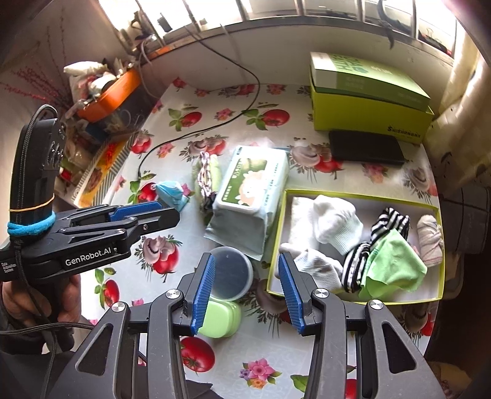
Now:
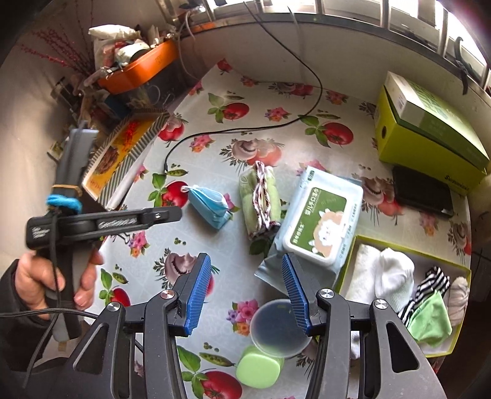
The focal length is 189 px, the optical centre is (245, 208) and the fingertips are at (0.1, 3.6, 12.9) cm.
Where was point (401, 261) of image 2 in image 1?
[333, 203]
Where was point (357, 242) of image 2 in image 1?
[290, 195]
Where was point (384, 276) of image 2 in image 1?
[320, 219]
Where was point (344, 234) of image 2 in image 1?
[266, 187]
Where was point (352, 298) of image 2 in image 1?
[292, 245]
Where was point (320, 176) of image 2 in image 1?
[247, 149]
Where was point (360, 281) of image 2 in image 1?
[297, 229]
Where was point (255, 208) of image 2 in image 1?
[199, 184]
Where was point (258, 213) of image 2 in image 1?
[201, 188]
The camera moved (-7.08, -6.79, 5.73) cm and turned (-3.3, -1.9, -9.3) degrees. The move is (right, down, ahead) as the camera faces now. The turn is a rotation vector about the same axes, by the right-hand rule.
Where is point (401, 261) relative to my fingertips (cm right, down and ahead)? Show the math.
Match in image 1: (333, 203)
Lens distortion: too large to triangulate
Depth by eye ~ 17.2 cm
Right of the camera ~ 19.9 cm
Down from the camera ~ 6.8 cm
From the fingertips = (right, down, depth) - fingertips = (19.9, 6.8, 17.2) - (0.1, 3.6, 12.9) = (19.8, 3.2, 4.3) cm
If I closed now, would that point be between the fingertips? no
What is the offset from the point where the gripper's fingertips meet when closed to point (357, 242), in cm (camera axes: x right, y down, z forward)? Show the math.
Match in image 1: (290, 195)
Lens distortion: too large to triangulate
Depth by eye ~ 21.8 cm
Right of the camera ~ 15.1 cm
Down from the camera ~ 4.5 cm
From the fingertips = (right, down, depth) - fingertips = (15.1, 4.5, 21.8) - (0.1, 3.6, 12.9) = (15.0, 0.9, 8.9) cm
If I closed now, would that point be between the fingertips? no
